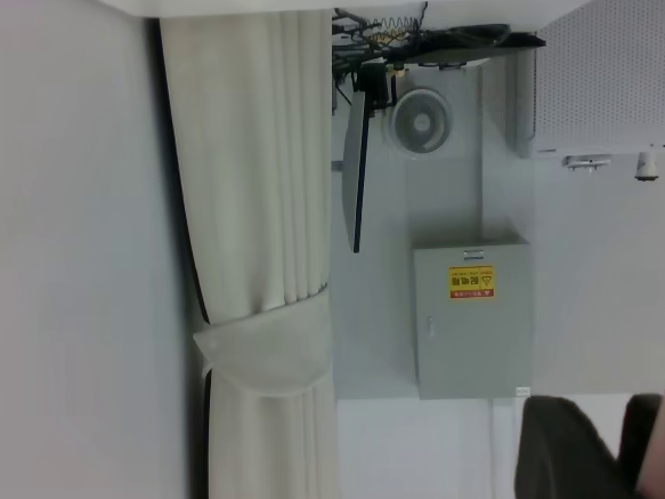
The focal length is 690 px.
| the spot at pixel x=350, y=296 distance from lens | 2.79 metres |
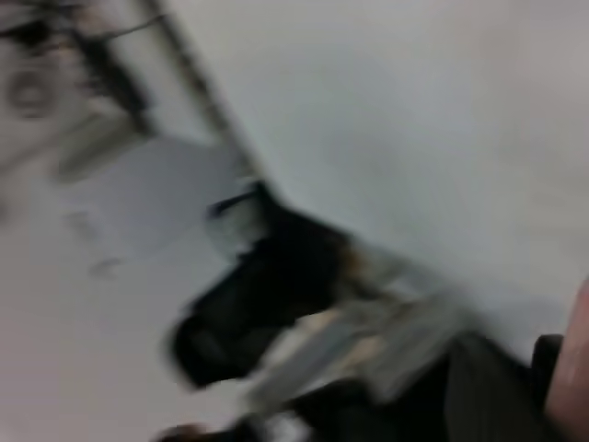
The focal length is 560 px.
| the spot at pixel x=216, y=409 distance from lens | 2.43 metres |
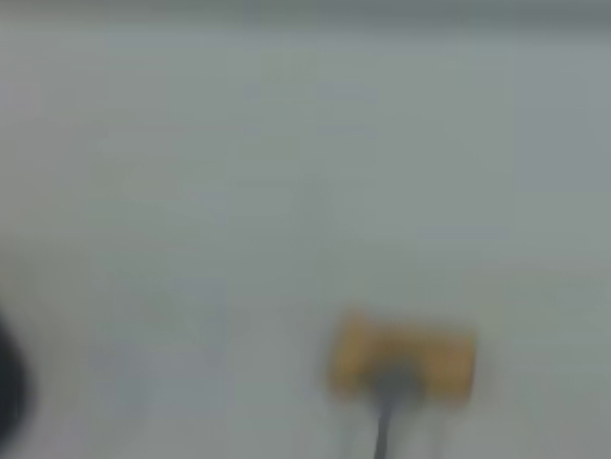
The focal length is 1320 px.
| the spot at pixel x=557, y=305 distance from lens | 0.58 metres |
